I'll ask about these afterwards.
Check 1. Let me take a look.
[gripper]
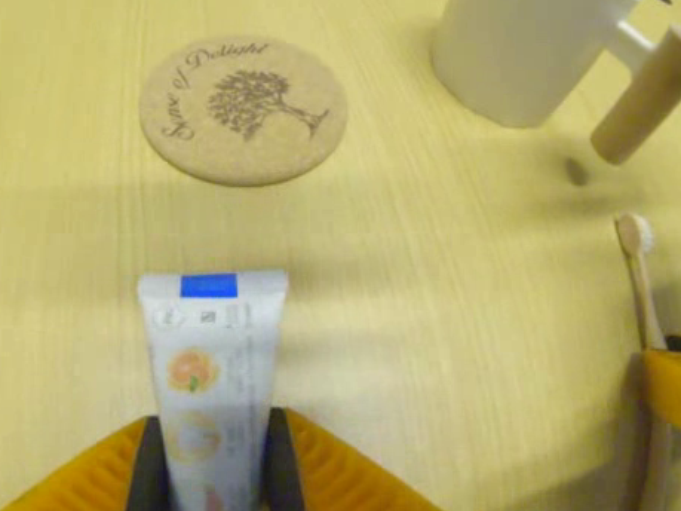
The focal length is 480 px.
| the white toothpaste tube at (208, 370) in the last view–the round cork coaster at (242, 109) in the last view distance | 15.0 cm |
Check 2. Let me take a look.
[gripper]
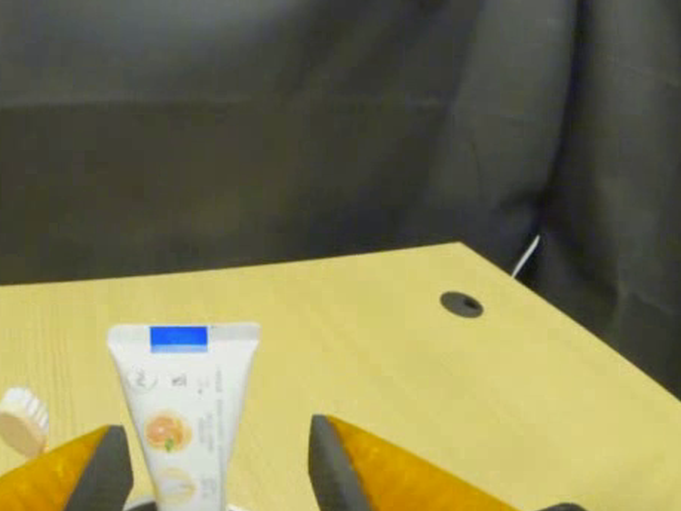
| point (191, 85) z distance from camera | 54.0 cm |
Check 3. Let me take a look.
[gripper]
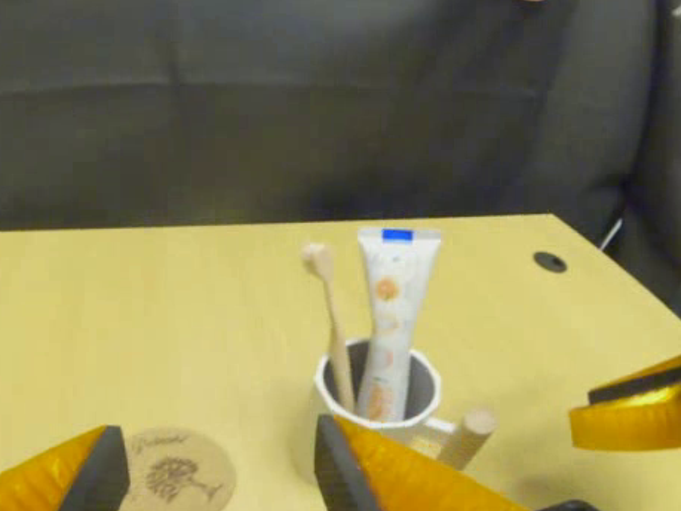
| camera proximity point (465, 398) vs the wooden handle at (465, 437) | The wooden handle at (465, 437) |
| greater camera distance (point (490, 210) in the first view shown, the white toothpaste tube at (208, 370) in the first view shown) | Point (490, 210) in the first view shown |
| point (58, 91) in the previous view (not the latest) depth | 46.2 cm |
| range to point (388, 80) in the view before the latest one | 67.3 cm |
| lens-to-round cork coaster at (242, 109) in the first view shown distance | 20.9 cm |
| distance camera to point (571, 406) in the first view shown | 18.9 cm |
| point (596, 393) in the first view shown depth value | 19.4 cm |
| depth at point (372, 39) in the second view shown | 62.7 cm |
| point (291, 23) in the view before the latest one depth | 56.1 cm |
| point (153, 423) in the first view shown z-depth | 12.6 cm |
